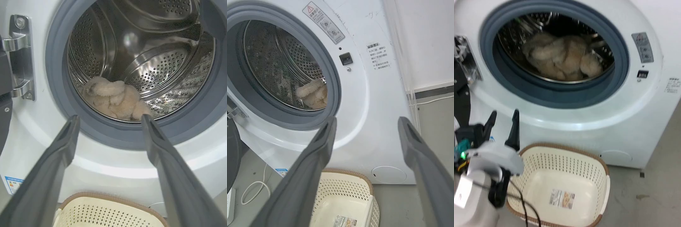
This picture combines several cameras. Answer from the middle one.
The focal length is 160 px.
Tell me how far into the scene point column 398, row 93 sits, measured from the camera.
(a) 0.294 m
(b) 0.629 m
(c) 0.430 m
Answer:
a
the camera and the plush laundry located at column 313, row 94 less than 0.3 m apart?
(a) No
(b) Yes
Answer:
a
